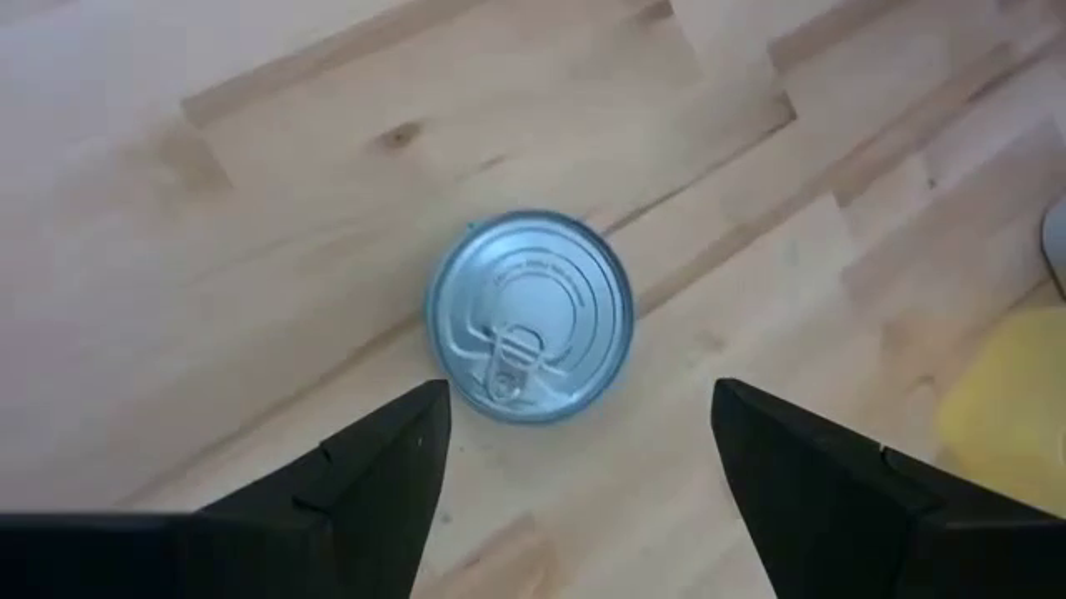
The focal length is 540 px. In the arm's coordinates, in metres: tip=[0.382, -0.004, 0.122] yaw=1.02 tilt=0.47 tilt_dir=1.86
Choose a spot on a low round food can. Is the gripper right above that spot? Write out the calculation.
Low round food can: at (532, 316)
Going straight down, the gripper lands at: (477, 352)
Offset right in the picture ≈ 0.022 m
Offset up in the picture ≈ 0.014 m
Picture right, in the arm's axes = (cos(yaw), sin(yaw)) = (cos(1.02), sin(1.02)) = (0.523, 0.852)
Picture up, in the arm's axes = (-sin(yaw), cos(yaw)) = (-0.852, 0.523)
Move = offset right × picture right + offset up × picture up = 0.022 × (0.523, 0.852) + 0.014 × (-0.852, 0.523) = (0.000, 0.026) m
Target = tip + move = (0.382, -0.004) + (0.000, 0.026) = (0.382, 0.022) m
Distance to move = √(0.000² + 0.026²) = 0.026 m
Lined up (within 0.02 m)? 0.026 ≥ 0.02, so no
